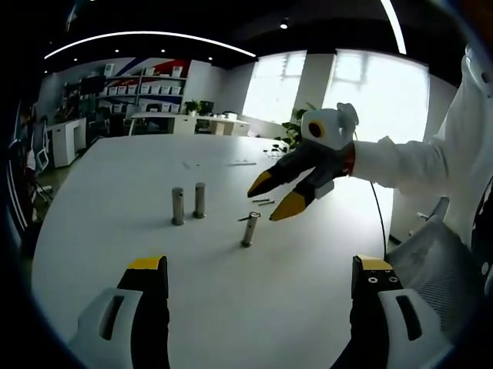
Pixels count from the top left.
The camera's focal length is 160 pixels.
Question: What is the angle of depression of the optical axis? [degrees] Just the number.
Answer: 25

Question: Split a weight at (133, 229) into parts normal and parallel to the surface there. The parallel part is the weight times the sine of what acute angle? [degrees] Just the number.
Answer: 0

